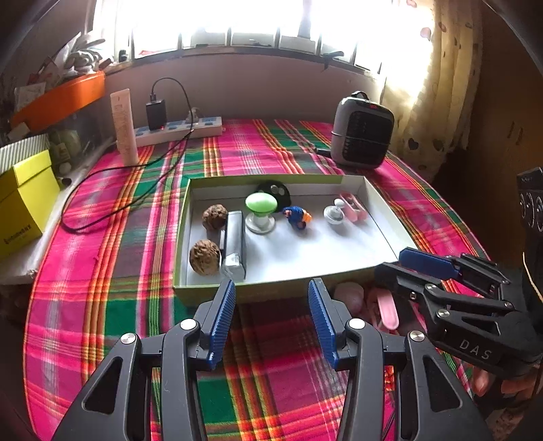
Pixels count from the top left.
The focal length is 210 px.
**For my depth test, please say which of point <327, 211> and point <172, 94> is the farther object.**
point <172, 94>

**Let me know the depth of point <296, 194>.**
approx. 27.7 centimetres

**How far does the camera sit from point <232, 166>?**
approx. 32.5 centimetres

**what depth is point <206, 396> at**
approx. 11.4 centimetres

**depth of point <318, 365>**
approx. 13.9 centimetres

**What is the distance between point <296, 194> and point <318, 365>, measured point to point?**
approx. 20.9 centimetres

